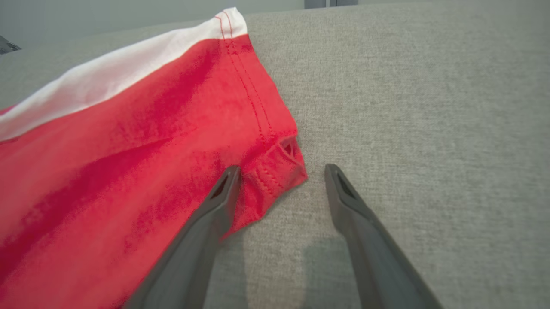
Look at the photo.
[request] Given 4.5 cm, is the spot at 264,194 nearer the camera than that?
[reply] no
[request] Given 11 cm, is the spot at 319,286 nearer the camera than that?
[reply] yes
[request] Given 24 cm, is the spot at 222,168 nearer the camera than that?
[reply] yes
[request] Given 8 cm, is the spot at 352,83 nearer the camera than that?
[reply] no
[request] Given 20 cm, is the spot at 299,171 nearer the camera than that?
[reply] yes
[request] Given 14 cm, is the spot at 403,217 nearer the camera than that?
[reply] yes
